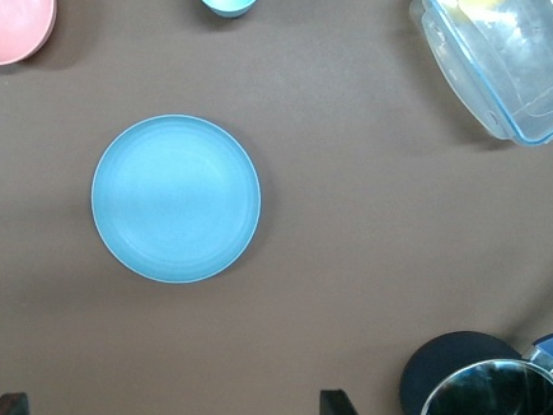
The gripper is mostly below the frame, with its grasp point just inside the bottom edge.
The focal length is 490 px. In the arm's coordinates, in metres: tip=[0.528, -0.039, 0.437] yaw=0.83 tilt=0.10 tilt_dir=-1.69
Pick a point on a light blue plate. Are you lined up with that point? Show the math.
Light blue plate: pixel (176, 200)
Spot straight below the gripper: (226, 204)
Error right in the picture ≈ -0.062 m
Error up in the picture ≈ 0.004 m
Picture right, in the arm's axes = (cos(yaw), sin(yaw)) = (cos(0.83), sin(0.83)) = (0.675, 0.738)
Picture up, in the arm's axes = (-sin(yaw), cos(yaw)) = (-0.738, 0.675)
Move = error right · picture right + error up · picture up = -0.062 · (0.675, 0.738) + 0.004 · (-0.738, 0.675) = (-0.045, -0.043) m
Goal = tip + move = (0.528, -0.039) + (-0.045, -0.043) = (0.483, -0.082) m
Length of the move = √((-0.045)² + (-0.043)²) = 0.062 m
Lined up (within 0.02 m)? 0.062 ≥ 0.02, so no
